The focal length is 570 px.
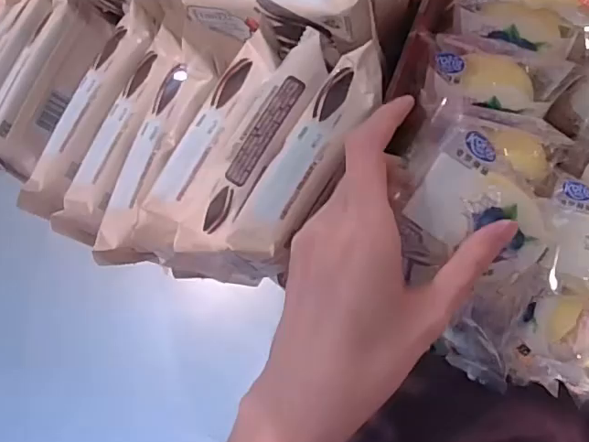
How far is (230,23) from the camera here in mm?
322

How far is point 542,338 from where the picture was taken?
0.982ft

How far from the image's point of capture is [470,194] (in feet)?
0.832

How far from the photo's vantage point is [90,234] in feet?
1.012

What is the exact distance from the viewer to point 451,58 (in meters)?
0.299

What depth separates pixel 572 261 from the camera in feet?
0.907

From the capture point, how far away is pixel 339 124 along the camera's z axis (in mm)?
278

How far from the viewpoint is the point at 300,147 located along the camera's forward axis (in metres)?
0.276

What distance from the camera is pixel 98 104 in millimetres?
310
